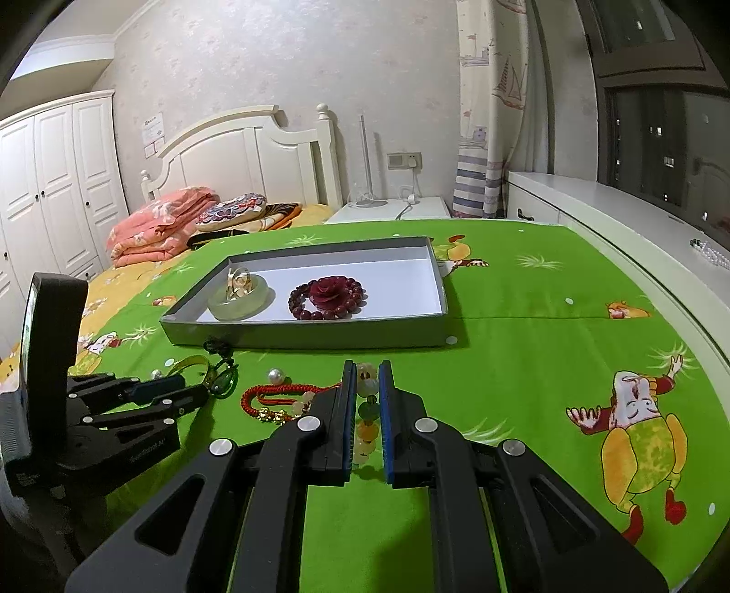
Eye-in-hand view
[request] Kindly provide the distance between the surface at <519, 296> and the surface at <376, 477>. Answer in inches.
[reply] Approx. 9 inches.
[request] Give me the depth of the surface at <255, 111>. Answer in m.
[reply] Approx. 1.20 metres.
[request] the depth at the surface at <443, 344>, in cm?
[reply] Approx. 22 centimetres.
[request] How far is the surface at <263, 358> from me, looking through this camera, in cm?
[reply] Approx. 23 centimetres.
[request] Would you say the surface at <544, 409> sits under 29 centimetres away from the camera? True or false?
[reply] True.
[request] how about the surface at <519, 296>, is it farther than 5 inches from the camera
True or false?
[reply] True.
